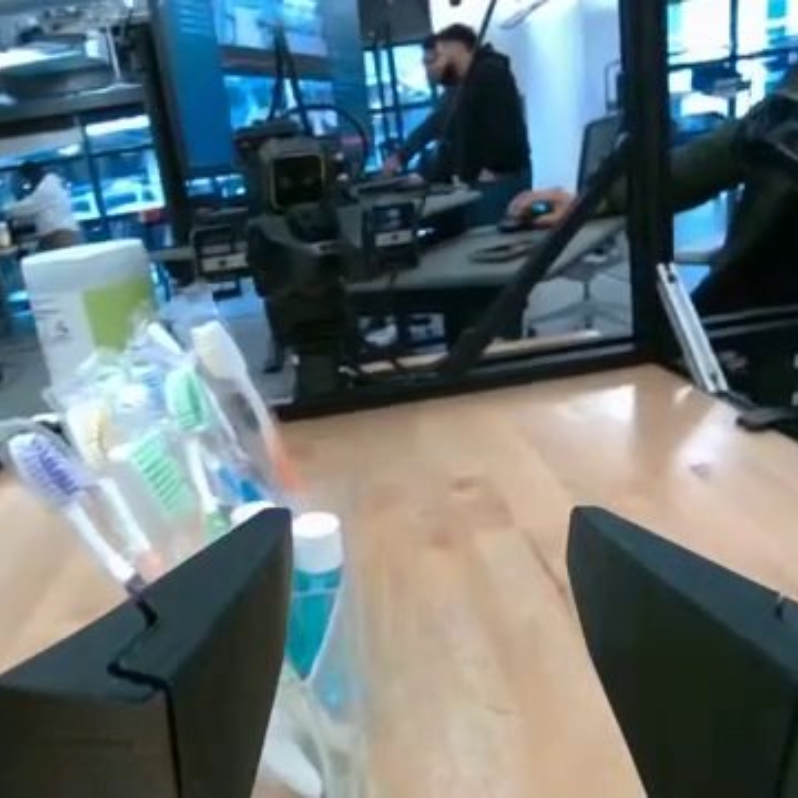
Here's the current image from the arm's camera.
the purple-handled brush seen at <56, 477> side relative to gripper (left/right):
left
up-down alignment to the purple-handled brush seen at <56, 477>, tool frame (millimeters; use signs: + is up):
-54
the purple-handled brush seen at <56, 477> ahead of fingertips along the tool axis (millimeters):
130
